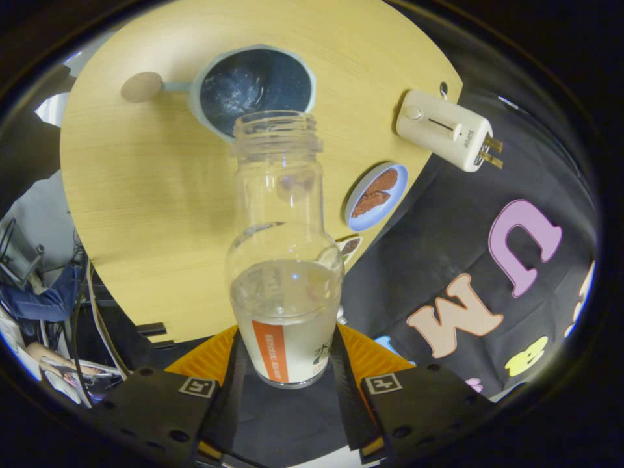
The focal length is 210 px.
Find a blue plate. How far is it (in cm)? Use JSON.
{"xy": [359, 223], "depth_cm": 49.3}
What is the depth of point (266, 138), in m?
0.07
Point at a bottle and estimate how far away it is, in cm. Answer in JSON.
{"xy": [284, 264], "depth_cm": 8.7}
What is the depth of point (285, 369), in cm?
11.0
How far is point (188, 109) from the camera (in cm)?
16.1
